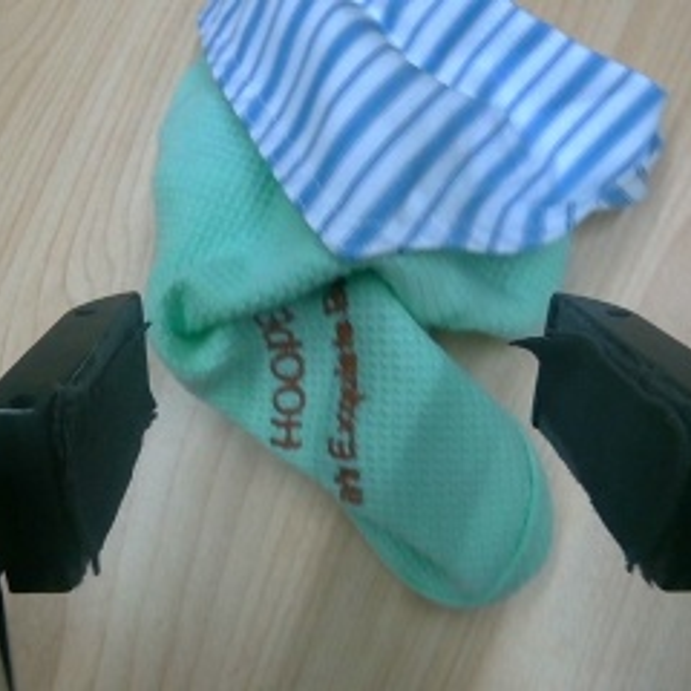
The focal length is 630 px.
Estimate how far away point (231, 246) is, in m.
0.154
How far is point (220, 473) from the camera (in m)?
0.168
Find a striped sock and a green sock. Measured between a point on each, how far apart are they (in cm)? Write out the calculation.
Striped sock: at (436, 131), depth ≈ 14.6 cm
Green sock: at (367, 433), depth ≈ 13.6 cm
Gap across the image ≈ 7.2 cm
Depth gap = 14.6 - 13.6 = 1.0 cm
Distance = √(gap across the image² + depth gap²) = √(7.2² + 1.0²) = 7.3 cm
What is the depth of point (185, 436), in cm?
17.2
